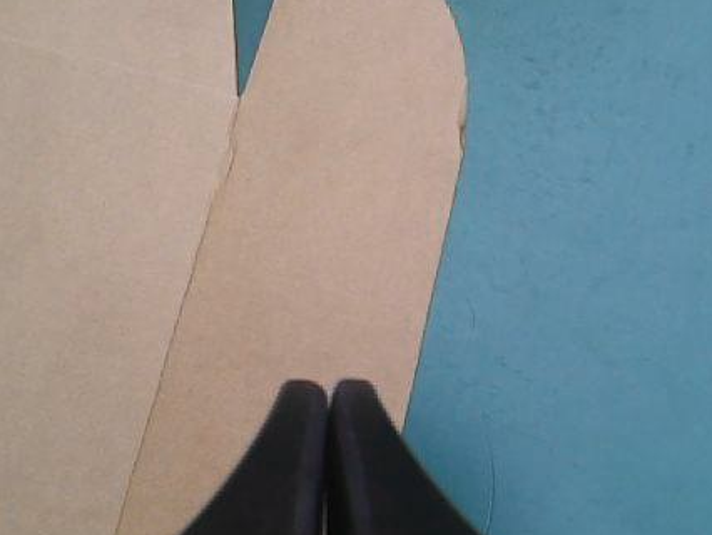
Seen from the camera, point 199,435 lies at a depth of 327 millimetres.
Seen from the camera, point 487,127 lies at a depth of 349 millimetres.
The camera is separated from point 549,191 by 343 millimetres.
